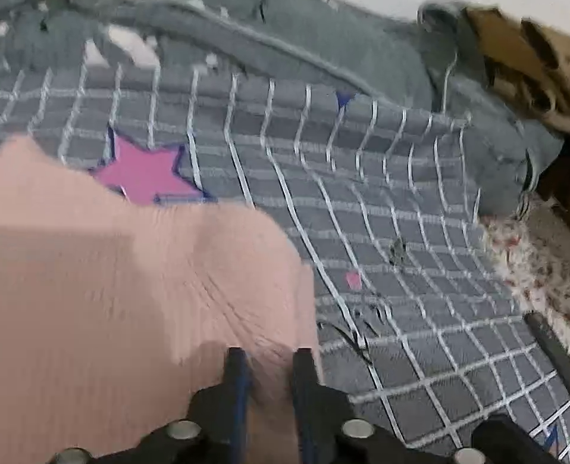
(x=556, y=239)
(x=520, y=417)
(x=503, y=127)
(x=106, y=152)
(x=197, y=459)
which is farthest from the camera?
(x=556, y=239)

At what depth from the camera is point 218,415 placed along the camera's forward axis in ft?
0.253

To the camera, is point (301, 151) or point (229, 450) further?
point (301, 151)

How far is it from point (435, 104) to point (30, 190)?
0.527 metres

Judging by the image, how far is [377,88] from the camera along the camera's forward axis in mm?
454

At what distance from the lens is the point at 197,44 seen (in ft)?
1.266

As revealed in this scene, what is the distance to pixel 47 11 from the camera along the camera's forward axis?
301mm

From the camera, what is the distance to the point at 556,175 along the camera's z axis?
0.651 m

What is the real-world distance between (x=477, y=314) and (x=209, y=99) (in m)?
0.357

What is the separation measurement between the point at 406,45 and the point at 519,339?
47.4cm

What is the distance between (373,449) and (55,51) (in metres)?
0.443

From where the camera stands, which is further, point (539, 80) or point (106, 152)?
point (539, 80)

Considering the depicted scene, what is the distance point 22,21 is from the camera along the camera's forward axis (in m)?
0.286

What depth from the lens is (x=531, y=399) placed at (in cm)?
25.3

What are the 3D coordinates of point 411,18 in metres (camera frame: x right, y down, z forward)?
(0.303, -0.515, 0.732)

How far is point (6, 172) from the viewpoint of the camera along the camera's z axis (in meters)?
0.180

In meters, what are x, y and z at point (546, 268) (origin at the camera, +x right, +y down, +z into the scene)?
(0.454, 0.052, 0.515)

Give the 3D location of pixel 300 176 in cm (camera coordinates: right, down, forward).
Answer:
(1.7, -5.9, 38.1)

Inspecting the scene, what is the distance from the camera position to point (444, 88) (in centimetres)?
48.7

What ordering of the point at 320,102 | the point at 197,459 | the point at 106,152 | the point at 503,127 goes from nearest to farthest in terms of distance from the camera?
the point at 197,459, the point at 106,152, the point at 320,102, the point at 503,127

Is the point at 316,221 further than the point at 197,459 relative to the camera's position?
Yes

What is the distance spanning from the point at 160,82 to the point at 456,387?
1.314 ft

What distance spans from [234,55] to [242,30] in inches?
1.39
